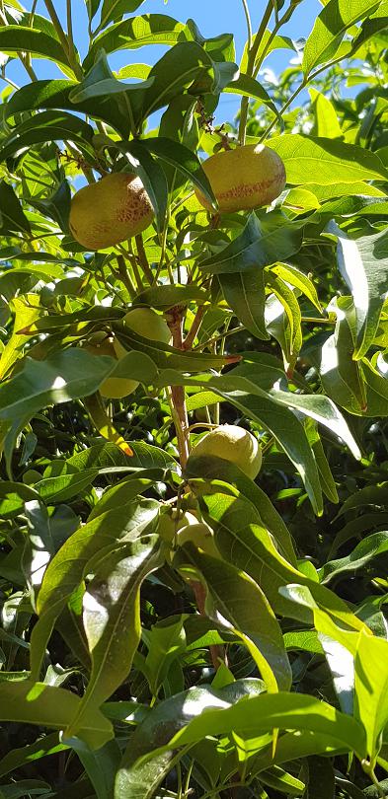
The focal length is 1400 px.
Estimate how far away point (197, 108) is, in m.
1.114
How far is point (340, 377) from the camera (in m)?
1.045
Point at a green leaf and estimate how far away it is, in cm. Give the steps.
Location: (114, 619)
Edge pixels: (78, 734), (143, 529)
Span in pixels = √((143 - 78)² + (734 - 529)²) = 215 px
Real span ≈ 13.8 cm
Distance = focal length · real span / span in pixels = 1400 · 13.8 / 215 = 89.9 cm
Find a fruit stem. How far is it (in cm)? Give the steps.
Location: (179, 391)
Edge pixels: (175, 308), (183, 468)
Span in pixels = √((183 - 175)² + (468 - 308)²) = 160 px
Real span ≈ 12.8 cm
Distance = focal length · real span / span in pixels = 1400 · 12.8 / 160 = 112.0 cm
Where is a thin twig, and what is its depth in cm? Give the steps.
Location: (143, 258)
Edge pixels: (137, 235), (151, 285)
Span in pixels = √((151 - 137)² + (285 - 235)²) = 52 px
Real span ≈ 4.2 cm
Distance = focal length · real span / span in pixels = 1400 · 4.2 / 52 = 113.1 cm
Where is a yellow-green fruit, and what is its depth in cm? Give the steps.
Location: (244, 178)
Edge pixels: (195, 191), (283, 167)
Span in pixels = √((283 - 195)² + (191 - 167)²) = 91 px
Real span ≈ 6.9 cm
Distance = focal length · real span / span in pixels = 1400 · 6.9 / 91 = 106.2 cm
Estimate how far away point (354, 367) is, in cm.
104.2
